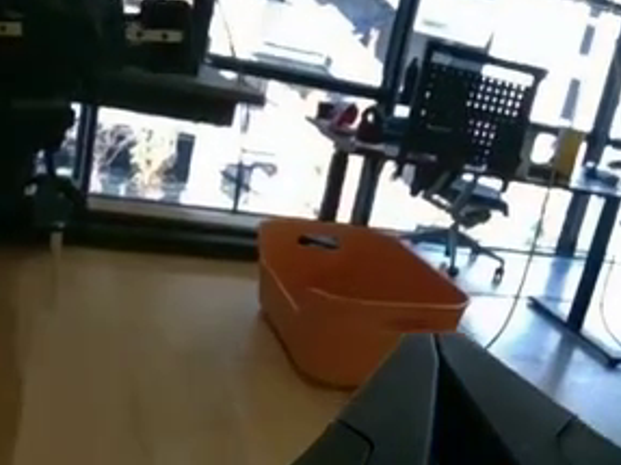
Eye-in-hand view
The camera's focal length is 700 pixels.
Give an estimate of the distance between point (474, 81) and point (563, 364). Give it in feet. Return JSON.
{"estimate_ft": 4.3}

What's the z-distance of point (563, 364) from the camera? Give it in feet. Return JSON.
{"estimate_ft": 9.8}

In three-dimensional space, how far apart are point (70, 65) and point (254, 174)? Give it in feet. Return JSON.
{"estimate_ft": 10.0}

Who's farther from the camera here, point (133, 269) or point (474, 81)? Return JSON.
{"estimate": "point (474, 81)"}

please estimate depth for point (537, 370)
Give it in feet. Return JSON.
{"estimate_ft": 9.4}

